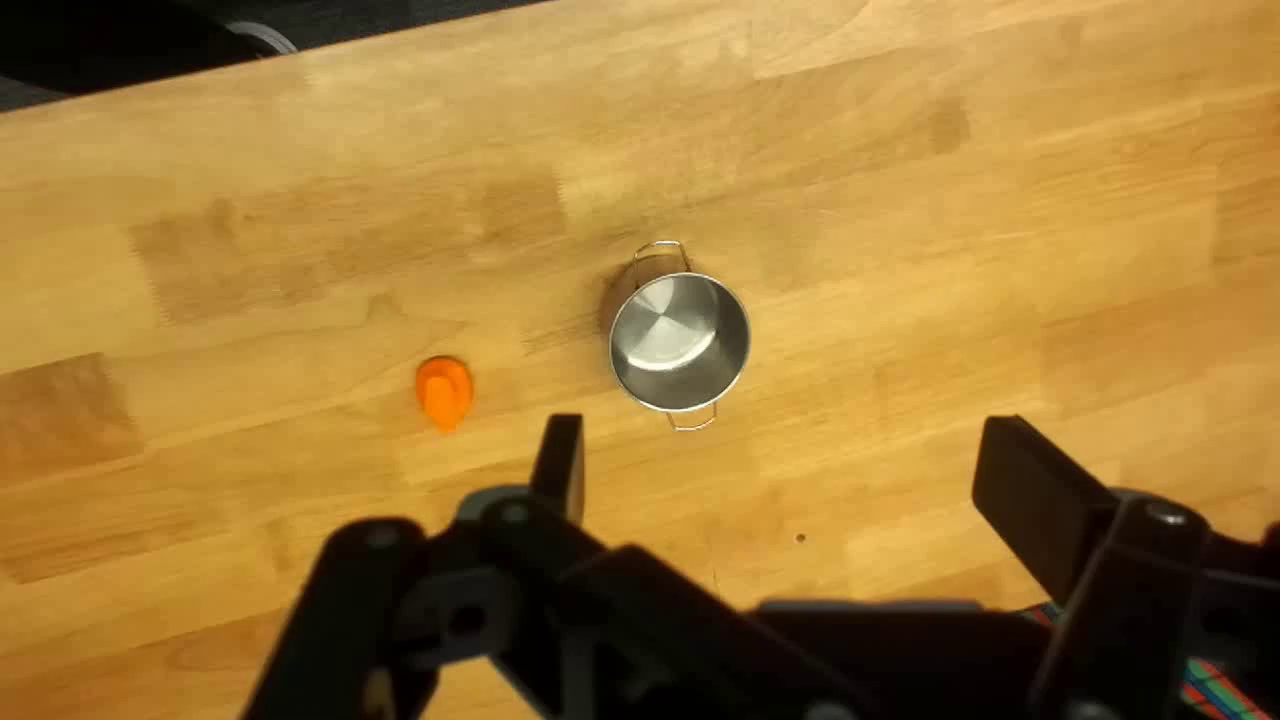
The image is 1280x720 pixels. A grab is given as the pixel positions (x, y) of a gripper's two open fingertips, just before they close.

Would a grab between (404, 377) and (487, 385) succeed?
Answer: Yes

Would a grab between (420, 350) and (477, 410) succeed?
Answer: Yes

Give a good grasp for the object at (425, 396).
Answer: [[401, 378], [487, 396]]

